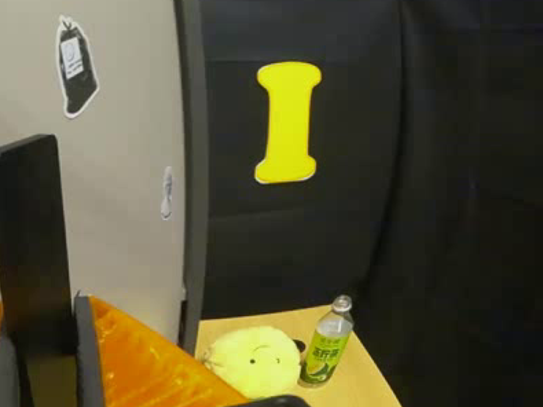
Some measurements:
The point at (364, 235): less than 690 mm from camera? Format: JSON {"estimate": false}
I'm checking: the point at (231, 282) further than 600 mm from the camera? Format: JSON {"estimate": true}
Need depth of the point at (330, 25) from the camera. Measure in millimetres. Format: JSON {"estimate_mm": 940}
Check whether the distance from the camera to the point at (347, 283) is below 2000 mm. Format: JSON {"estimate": true}
How much more depth does the point at (237, 300) have than the point at (355, 362)? Measure in millimetres. Format: JSON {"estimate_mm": 297}
